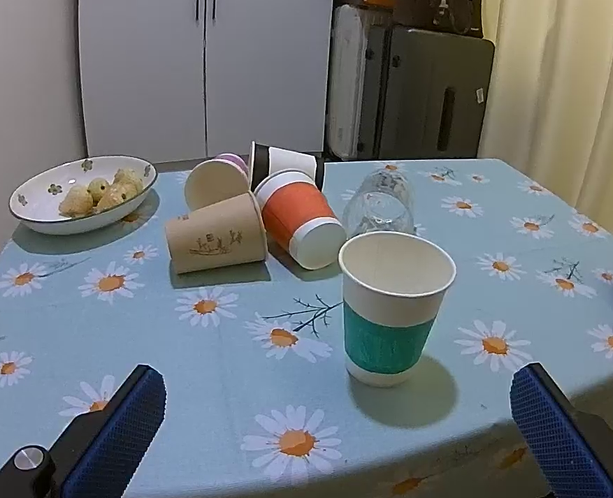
| 3D distance between the spot at column 433, row 485 and the daisy tablecloth at column 213, row 397 | 17.5 cm |
| lens-to-daisy tablecloth at column 213, row 397 distance | 28.3 cm |
| depth reading for the teal sleeve at column 387, row 344 | 27.0 cm |
| the spot at column 606, row 110 to the teal sleeve at column 387, row 344 dist | 108.9 cm |
| how much farther the spot at column 606, row 110 is than the spot at column 433, row 485 | 64.1 cm |
| lens-to-spot at column 157, row 459 distance | 23.5 cm |
| distance to the spot at column 609, row 126 minus distance to the spot at column 521, row 445 | 63.0 cm |
| camera depth of the spot at column 450, row 48 | 122.9 cm |
